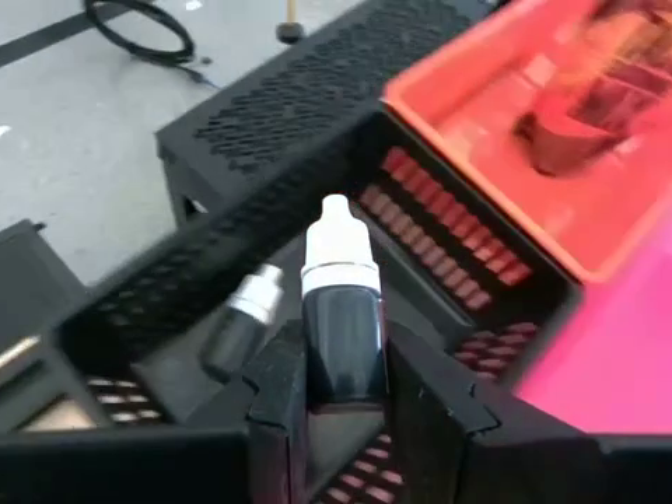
How much farther from the camera is point 251,35 than point 384,115? Reply in plain English.
Answer:
Taking point 384,115 as the reference, point 251,35 is farther away by 1.210 m.
Figure out whether point 206,136 or point 564,189 is nearer the camera. Reply in plain English.
Answer:
From the camera's viewpoint, the closer of point 564,189 and point 206,136 is point 564,189.
Which is the more faraway one, point 592,23 or point 118,170? Reply in plain English.
Answer:
Of the pair point 592,23 and point 118,170, the one farther out is point 118,170.
